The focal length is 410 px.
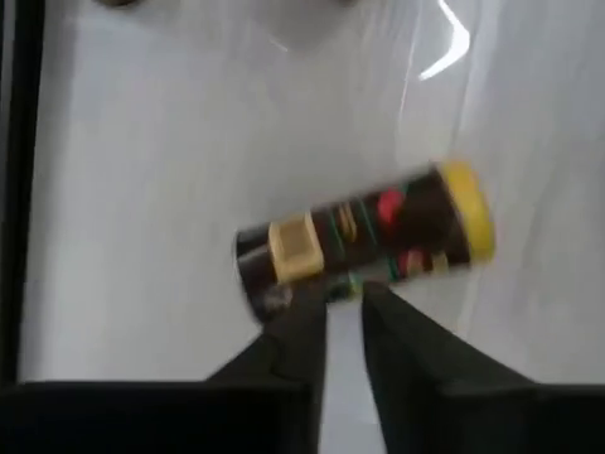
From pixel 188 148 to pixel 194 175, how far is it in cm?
1.6

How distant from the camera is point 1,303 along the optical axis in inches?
9.64

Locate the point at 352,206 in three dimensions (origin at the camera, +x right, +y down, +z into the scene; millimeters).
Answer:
(21, -8, 168)

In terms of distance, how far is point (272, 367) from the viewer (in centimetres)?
6.1

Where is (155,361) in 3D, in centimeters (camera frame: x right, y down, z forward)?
(-8.8, 8.0, 24.4)

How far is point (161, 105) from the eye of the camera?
0.741 ft

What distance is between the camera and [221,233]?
230mm

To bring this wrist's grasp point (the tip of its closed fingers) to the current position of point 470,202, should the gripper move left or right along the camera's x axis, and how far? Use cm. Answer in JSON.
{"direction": "right", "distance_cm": 5.3}

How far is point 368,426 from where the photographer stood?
23.1 cm

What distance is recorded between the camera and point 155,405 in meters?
0.034

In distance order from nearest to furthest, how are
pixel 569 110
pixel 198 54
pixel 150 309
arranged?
pixel 569 110 → pixel 198 54 → pixel 150 309

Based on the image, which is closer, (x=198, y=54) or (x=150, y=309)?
(x=198, y=54)

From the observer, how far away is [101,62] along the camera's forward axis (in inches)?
8.96

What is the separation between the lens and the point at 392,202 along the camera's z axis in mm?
163

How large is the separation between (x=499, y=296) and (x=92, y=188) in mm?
234

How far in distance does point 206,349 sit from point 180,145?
0.118 meters

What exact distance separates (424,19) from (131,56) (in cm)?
15.6

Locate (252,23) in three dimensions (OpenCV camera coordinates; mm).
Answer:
(-26, -107, 215)

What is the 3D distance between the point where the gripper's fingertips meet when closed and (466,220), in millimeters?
75

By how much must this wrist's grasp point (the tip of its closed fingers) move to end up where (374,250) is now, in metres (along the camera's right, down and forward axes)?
(0.017, -0.011, 0.053)

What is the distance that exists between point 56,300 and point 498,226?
10.15 inches

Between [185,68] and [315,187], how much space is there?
9.5cm

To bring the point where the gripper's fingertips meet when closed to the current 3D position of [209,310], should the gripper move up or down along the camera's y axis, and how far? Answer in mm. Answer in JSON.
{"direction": "down", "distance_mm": 28}

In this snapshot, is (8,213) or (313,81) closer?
(313,81)

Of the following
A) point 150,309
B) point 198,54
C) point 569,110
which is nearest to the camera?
point 569,110

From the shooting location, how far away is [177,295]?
0.779 feet

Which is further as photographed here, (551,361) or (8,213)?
(8,213)
